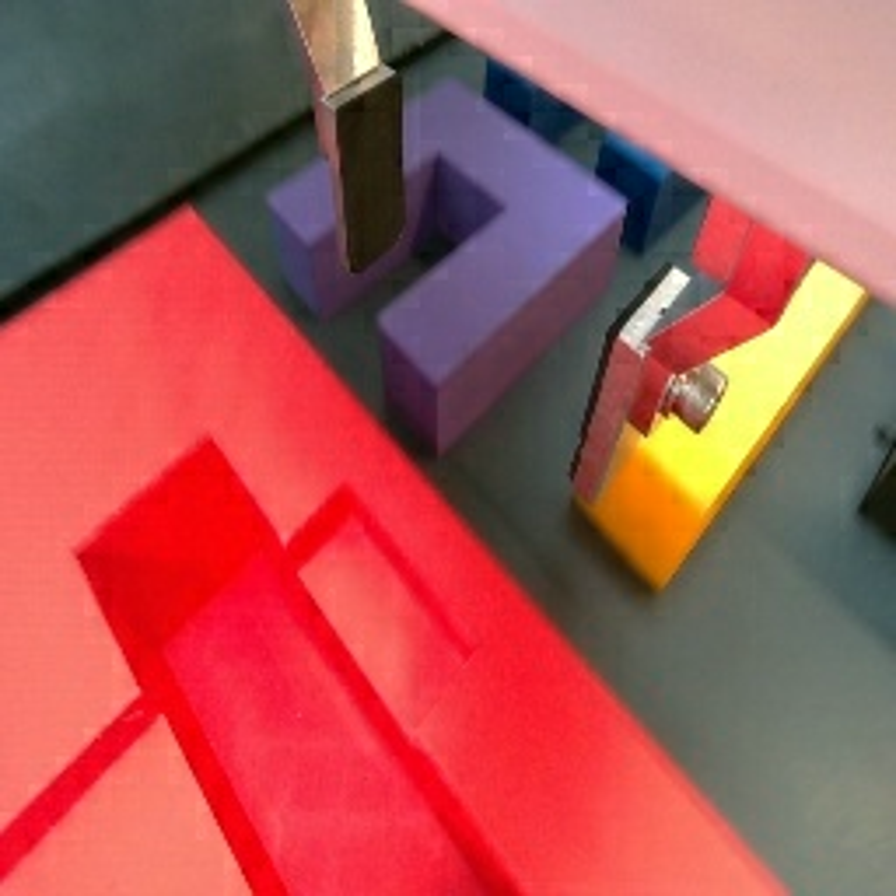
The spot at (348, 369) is 0.0 centimetres above the tabletop.
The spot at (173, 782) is 4.4 centimetres above the tabletop.
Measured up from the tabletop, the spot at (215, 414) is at 5.4 centimetres.
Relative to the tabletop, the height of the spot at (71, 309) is 5.4 centimetres.
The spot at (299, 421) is 5.4 centimetres above the tabletop.
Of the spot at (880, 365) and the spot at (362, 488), the spot at (880, 365) is lower.
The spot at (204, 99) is 2.4 centimetres above the tabletop.
